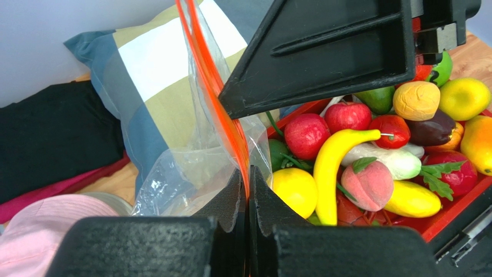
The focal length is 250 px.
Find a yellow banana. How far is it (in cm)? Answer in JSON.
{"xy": [347, 137], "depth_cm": 37.4}
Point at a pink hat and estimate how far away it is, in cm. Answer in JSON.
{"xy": [38, 227], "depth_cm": 33.9}
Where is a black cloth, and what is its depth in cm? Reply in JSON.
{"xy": [62, 139], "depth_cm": 48.4}
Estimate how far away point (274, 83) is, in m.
0.114
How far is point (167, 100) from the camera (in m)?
0.396
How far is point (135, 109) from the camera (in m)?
0.406
